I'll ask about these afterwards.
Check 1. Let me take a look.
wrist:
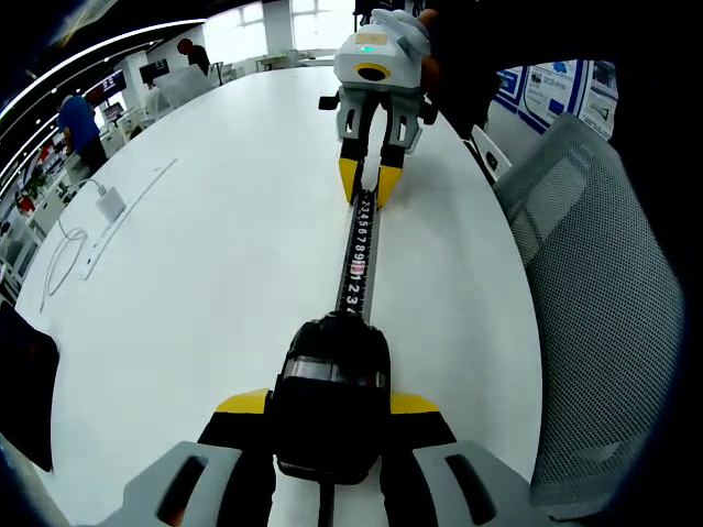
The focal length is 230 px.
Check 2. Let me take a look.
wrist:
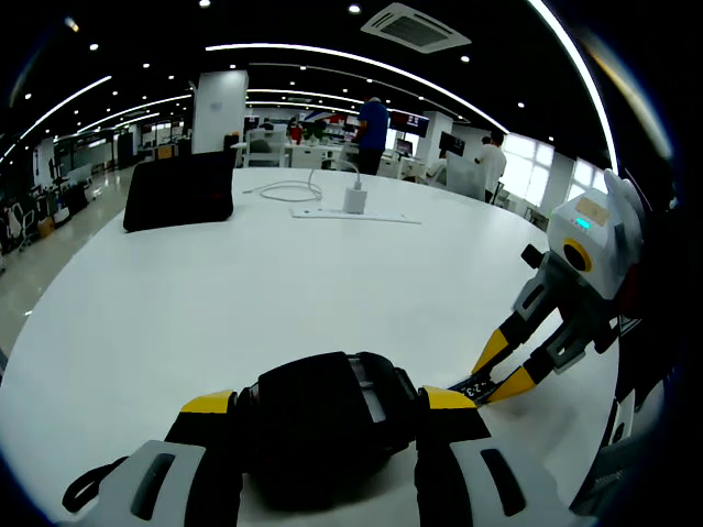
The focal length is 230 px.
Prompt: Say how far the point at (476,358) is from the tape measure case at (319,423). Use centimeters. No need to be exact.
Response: 20 centimeters

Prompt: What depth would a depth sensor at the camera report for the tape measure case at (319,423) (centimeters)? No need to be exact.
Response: 6 centimeters

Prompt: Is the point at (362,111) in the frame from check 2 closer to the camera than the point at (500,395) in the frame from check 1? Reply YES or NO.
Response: NO

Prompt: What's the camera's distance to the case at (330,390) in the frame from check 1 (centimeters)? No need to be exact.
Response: 7 centimeters

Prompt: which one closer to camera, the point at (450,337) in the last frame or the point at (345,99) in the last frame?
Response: the point at (450,337) in the last frame

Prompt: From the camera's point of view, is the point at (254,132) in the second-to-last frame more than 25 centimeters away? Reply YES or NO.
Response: YES

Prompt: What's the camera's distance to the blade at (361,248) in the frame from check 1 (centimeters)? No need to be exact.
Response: 21 centimeters

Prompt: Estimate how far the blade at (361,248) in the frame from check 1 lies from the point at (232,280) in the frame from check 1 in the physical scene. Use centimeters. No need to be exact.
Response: 12 centimeters

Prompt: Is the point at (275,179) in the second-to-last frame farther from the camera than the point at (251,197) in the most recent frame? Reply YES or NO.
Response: NO

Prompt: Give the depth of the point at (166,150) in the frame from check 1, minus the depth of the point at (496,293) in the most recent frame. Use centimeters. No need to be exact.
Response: 9 centimeters

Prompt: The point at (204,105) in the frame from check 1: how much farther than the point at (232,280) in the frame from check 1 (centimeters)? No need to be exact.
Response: 49 centimeters

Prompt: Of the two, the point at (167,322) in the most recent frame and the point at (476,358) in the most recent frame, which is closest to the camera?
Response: the point at (167,322) in the most recent frame

